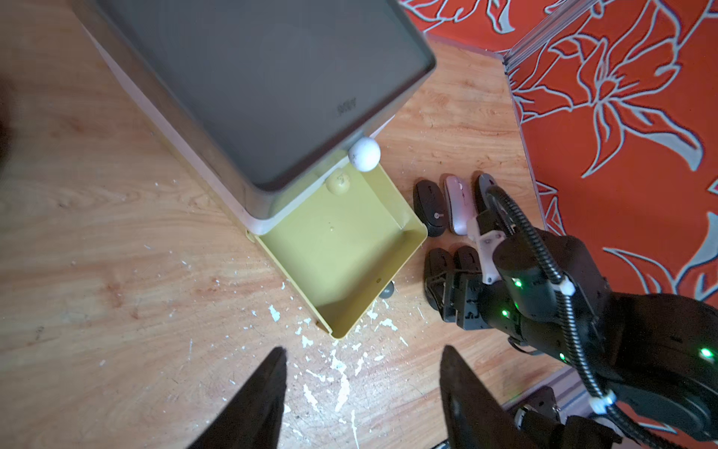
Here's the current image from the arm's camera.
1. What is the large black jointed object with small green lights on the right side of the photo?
It is a robotic arm.
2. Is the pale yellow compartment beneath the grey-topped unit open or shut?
The pale yellow compartment is open.
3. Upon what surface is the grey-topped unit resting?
On a wood-patterned surface.
4. Which horizontal and vertical shift centers the end effector on the white knob at x=363, y=154 in centimetres?
Right by 0.1 centimeters and up by 3.7 centimeters
